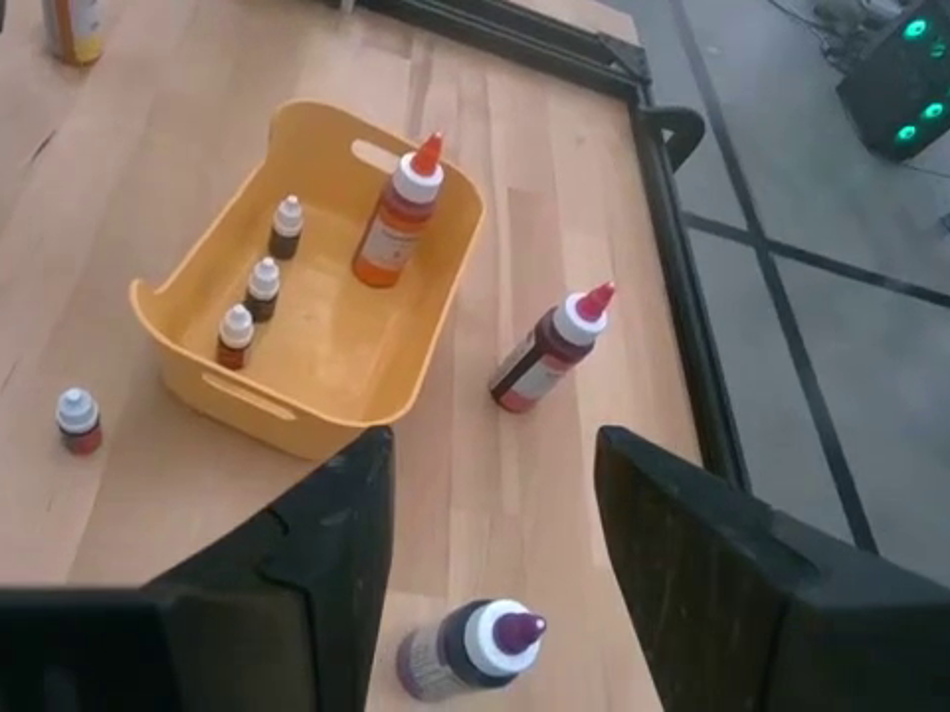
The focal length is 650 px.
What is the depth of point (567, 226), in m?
0.553
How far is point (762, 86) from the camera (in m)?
2.933
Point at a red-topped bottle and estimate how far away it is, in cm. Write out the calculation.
Position in the image: (392, 214)
Opposite edges: (378, 198), (427, 221)
Apparent span = √((427 - 378)² + (221 - 198)²) = 54 px
True span ≈ 3.2 cm
Depth = focal length × true span / apparent span = 650 × 3.2 / 54 = 38.5 cm
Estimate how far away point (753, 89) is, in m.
2.874
